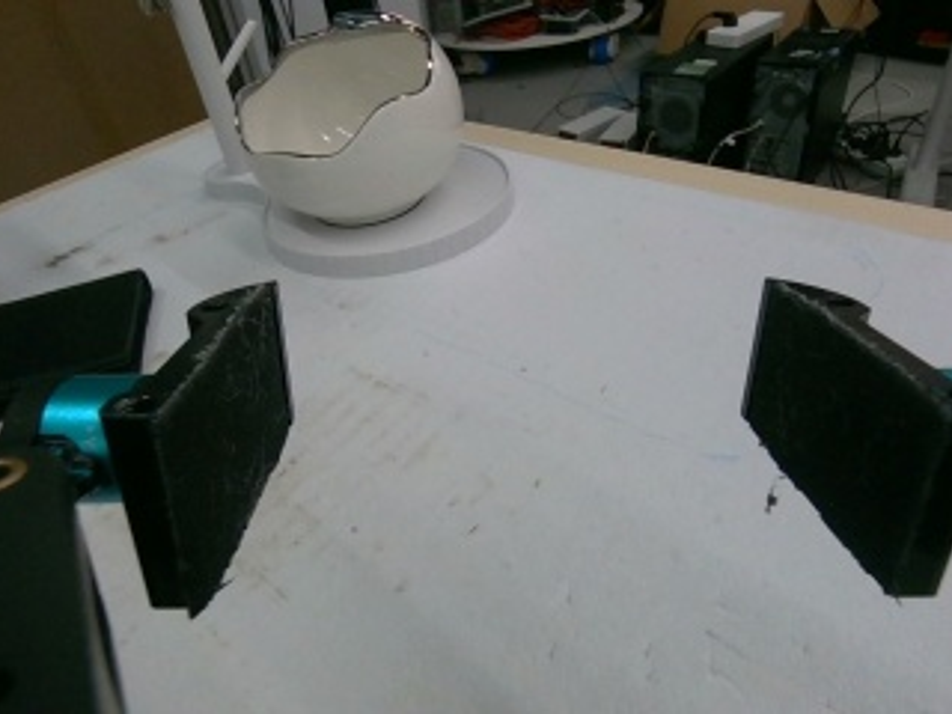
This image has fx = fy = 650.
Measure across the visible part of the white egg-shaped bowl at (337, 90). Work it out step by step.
Actual span ≈ 12.6 cm
Edges: (251, 160), (460, 90)
Span in pixels = √((460 − 251)² + (160 − 90)²) = 220 px
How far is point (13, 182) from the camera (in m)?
1.705
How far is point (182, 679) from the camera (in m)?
0.204
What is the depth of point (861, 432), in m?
0.084
